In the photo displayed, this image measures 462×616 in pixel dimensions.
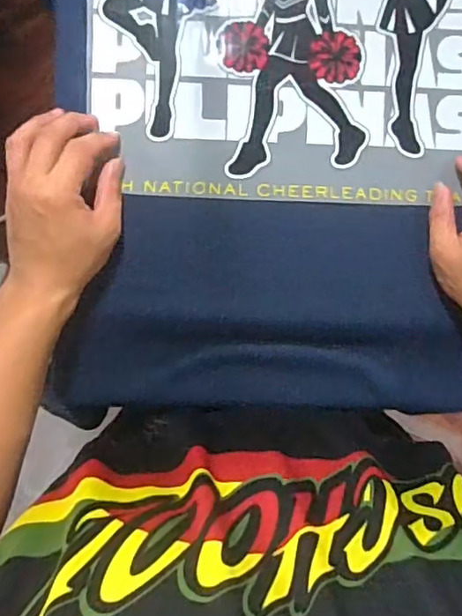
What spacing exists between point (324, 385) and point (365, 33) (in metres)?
0.323

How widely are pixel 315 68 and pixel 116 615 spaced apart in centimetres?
43.5

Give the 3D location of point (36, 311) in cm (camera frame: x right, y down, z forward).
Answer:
(-14.5, 0.1, 45.2)

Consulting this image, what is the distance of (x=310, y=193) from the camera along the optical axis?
497 millimetres

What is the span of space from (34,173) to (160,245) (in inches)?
4.49

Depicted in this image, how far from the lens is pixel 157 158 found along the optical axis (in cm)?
50.0

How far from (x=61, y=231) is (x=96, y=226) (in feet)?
0.092

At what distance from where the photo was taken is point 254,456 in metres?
0.375

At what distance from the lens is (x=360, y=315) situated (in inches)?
20.31

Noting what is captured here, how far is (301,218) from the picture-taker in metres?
0.503

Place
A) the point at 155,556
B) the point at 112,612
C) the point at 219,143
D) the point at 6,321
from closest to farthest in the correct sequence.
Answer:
the point at 112,612
the point at 155,556
the point at 6,321
the point at 219,143

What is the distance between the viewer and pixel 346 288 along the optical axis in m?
0.514

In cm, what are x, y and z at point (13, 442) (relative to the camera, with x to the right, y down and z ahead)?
(-15.6, 9.6, 44.4)

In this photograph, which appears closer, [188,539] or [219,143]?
[188,539]

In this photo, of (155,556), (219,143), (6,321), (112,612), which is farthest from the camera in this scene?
(219,143)

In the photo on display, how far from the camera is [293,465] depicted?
14.31 inches

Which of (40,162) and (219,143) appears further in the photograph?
(219,143)

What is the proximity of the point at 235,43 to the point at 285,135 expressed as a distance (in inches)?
3.62

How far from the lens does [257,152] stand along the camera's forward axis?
19.55 inches

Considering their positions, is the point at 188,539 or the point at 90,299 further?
the point at 90,299

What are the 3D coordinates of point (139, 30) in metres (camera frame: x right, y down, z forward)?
(-0.079, -0.244, 0.492)

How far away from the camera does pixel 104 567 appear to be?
9.97 inches

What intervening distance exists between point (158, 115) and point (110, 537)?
1.154ft
